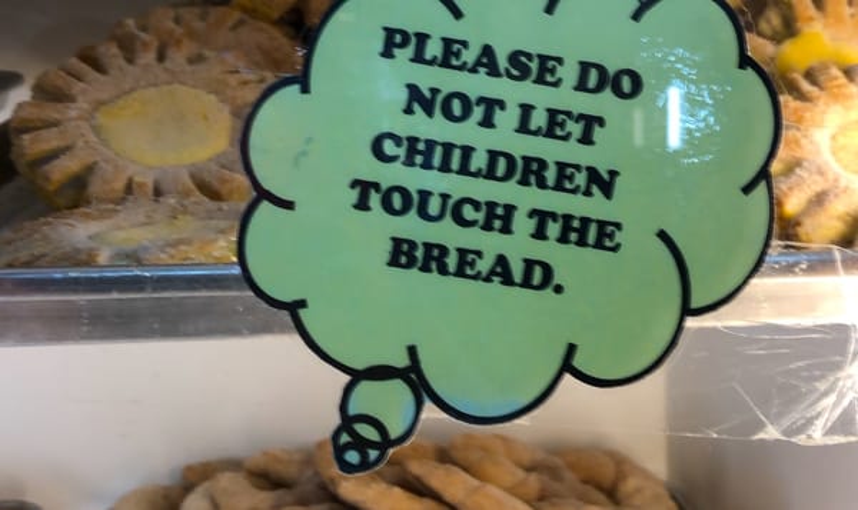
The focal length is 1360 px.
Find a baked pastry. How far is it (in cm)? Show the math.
Location: (136, 122)
Opposite edges: (13, 139), (270, 79)
Span in pixels = √((270 - 13)² + (139 - 79)²) = 264 px
Physical span ≈ 11.0 cm
Distance from the camera = focal length · physical span / span in pixels = 1360 · 11.0 / 264 = 56.7 cm
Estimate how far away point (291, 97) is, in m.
0.413
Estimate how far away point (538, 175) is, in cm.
41.1
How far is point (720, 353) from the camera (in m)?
0.529
